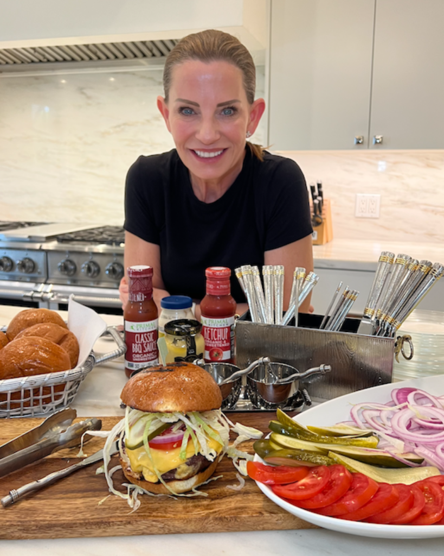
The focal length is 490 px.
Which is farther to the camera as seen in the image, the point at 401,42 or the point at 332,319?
the point at 401,42

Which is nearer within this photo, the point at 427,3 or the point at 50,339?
the point at 50,339

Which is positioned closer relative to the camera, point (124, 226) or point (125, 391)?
point (125, 391)

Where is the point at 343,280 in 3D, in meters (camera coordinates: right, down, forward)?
(0.62, 0.02, 2.53)

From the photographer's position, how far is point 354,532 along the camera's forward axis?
638 mm

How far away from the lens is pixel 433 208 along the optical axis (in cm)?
291

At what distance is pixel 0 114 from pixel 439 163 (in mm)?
2893

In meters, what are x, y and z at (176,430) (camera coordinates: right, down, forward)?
(-0.07, 0.24, 0.78)

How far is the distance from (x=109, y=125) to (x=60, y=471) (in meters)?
2.85

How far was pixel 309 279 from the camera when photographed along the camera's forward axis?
1.05 meters

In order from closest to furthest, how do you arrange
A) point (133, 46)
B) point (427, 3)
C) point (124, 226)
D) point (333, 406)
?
point (333, 406)
point (124, 226)
point (427, 3)
point (133, 46)

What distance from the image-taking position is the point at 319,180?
307 centimetres

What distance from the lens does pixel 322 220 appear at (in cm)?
285

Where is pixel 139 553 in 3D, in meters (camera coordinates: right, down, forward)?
(-0.11, 0.37, 0.66)

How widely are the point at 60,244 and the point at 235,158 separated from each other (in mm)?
1619

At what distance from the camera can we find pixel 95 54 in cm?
302

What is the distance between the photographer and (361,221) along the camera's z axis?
3.04 meters

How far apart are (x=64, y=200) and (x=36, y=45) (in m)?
1.04

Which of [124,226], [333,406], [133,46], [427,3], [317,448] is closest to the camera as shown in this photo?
[317,448]

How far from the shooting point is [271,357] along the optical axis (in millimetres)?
1057

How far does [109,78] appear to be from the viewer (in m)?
3.20

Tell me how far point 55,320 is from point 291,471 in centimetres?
74

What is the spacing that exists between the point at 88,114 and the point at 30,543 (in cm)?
305
